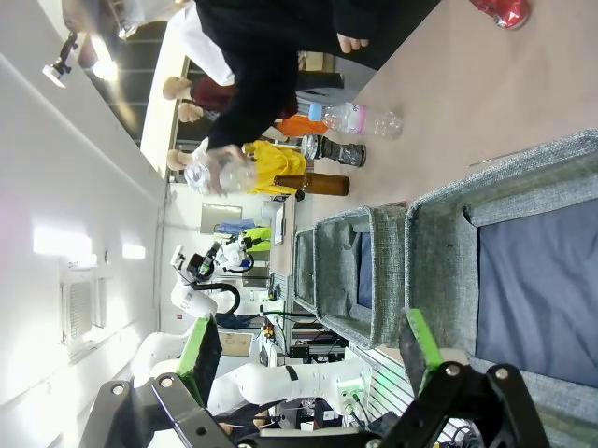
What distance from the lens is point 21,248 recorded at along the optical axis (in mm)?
1702

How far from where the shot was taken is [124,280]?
12.524ft

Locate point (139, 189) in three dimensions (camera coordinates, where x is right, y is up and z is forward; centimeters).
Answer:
(-225.5, 58.1, 439.2)

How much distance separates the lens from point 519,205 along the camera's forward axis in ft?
0.996

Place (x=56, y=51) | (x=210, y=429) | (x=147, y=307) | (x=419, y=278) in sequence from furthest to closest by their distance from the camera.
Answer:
(x=147, y=307) > (x=56, y=51) > (x=419, y=278) > (x=210, y=429)

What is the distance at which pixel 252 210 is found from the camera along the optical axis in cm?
613.5

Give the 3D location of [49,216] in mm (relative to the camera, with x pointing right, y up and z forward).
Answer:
(-1887, 106, 2058)

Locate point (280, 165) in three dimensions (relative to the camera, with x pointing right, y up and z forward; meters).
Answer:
(-0.154, 0.531, 2.750)

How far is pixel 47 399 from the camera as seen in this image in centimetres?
172.6

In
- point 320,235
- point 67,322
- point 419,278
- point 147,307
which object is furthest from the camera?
point 147,307

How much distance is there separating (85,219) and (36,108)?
1246mm

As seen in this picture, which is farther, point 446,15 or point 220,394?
point 220,394

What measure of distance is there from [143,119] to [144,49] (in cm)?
128.2

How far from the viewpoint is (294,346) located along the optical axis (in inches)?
93.85

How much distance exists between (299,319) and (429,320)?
217.9 cm

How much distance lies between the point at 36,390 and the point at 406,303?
99.20 inches

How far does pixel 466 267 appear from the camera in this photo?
0.382 m

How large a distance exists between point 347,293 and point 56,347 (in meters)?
2.518

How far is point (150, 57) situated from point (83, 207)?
394.6 cm

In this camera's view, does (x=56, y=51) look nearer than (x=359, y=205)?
No

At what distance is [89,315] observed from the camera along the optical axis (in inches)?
107.90

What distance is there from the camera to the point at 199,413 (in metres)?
0.086

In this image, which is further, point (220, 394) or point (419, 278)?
point (220, 394)
